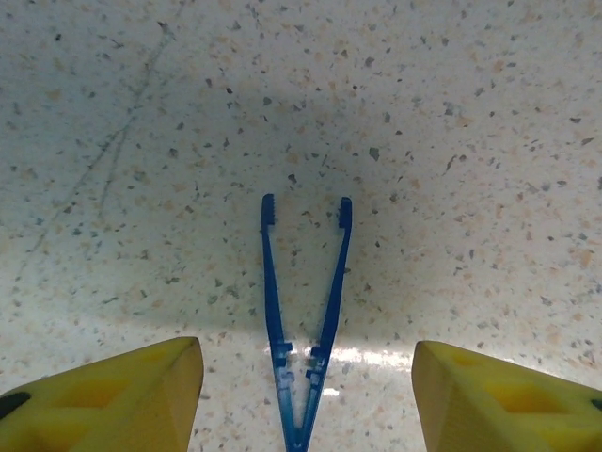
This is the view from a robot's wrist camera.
Operator: Relative move from jaws to the blue tweezers? Use m. Tell me briefly.
Robot: 0.003 m left, 0.053 m down and 0.014 m forward, relative to the hand.
